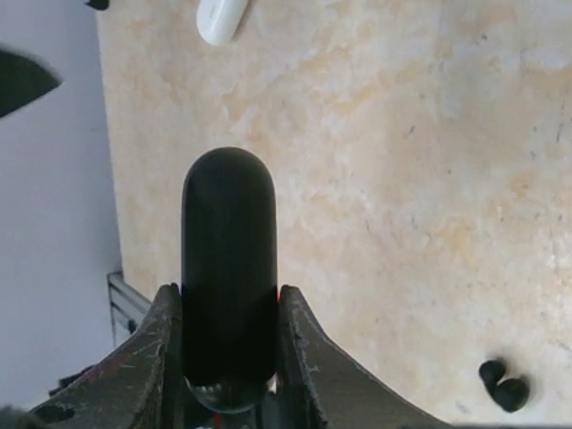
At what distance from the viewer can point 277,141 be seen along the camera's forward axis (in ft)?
1.43

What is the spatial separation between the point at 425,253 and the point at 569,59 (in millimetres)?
128

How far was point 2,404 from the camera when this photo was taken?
77.6 centimetres

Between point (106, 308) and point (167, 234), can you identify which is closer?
point (167, 234)

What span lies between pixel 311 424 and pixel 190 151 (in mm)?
509

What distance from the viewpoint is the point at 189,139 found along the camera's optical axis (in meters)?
0.56

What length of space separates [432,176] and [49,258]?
0.62 meters

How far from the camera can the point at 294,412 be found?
73 millimetres

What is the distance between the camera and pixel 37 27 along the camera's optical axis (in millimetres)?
717

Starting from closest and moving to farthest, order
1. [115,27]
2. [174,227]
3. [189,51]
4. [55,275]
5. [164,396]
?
[164,396] → [189,51] → [174,227] → [115,27] → [55,275]

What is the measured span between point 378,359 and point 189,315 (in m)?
0.27

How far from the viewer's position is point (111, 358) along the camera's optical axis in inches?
3.65

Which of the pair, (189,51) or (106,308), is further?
(106,308)

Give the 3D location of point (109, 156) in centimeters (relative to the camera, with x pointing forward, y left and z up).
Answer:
(80.4, 24.8, 8.1)

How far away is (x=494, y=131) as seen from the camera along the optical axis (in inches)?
11.25

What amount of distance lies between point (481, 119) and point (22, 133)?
0.62 metres

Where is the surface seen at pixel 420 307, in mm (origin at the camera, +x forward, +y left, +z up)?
(345, -78, -54)

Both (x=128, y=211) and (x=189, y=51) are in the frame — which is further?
(x=128, y=211)

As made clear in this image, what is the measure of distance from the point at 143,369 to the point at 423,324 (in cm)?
28.0

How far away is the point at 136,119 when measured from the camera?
0.66 meters

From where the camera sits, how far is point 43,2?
716 millimetres

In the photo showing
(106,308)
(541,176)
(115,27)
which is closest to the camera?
(541,176)

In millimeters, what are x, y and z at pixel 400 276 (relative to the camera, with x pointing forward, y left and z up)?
(355, -68, -37)
